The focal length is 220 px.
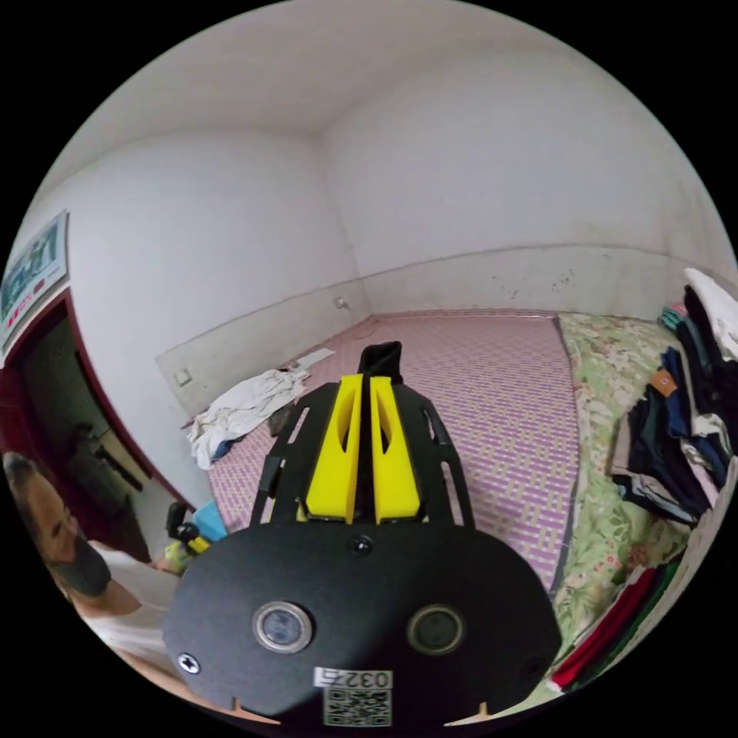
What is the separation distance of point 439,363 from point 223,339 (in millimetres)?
1356

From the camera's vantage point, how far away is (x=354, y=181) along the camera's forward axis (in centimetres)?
149.5

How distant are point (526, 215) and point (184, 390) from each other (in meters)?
2.451

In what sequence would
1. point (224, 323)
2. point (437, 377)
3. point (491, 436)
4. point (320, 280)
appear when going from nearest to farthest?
point (491, 436) → point (437, 377) → point (224, 323) → point (320, 280)

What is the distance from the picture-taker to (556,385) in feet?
2.011

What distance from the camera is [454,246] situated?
1.363 m

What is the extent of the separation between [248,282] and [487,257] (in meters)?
1.700

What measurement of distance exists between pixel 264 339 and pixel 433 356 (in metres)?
1.183

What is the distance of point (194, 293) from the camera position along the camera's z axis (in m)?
1.079

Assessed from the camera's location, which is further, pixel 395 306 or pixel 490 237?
pixel 395 306

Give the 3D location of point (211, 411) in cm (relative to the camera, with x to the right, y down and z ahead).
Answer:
(-80.4, 18.0, 94.9)

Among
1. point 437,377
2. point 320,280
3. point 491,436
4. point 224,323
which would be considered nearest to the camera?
point 491,436

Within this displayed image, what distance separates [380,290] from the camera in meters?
2.035

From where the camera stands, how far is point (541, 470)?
388mm

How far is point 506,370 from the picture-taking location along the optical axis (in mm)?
805

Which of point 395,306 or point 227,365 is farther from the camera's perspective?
point 395,306

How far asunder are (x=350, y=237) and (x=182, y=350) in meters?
1.771

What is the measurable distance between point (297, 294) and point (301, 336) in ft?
1.114

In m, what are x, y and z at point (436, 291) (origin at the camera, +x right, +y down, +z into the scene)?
(0.587, -0.708, 1.675)

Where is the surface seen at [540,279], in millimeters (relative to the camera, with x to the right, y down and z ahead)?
(1145, -636, 1059)

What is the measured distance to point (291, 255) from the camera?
1533 millimetres

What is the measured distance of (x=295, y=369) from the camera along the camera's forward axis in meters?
1.491
